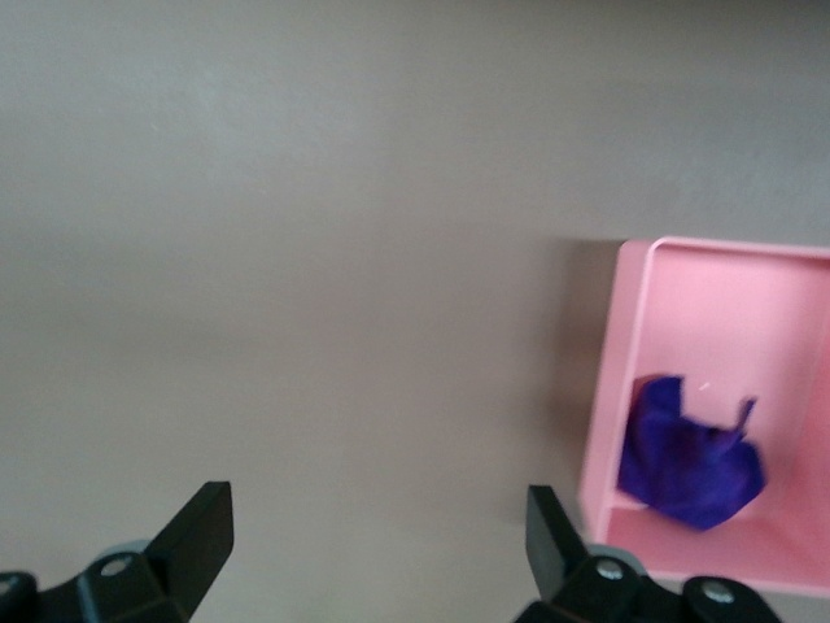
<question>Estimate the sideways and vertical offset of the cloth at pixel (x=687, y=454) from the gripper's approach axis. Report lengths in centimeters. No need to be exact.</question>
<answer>right: 28 / down: 12</answer>
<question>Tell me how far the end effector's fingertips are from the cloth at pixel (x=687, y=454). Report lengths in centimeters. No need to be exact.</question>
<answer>44</answer>
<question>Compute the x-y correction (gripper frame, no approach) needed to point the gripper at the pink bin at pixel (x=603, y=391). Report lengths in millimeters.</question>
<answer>right: 206 / down: 61</answer>
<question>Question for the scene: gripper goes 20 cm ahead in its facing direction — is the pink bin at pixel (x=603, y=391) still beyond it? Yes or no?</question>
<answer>yes</answer>
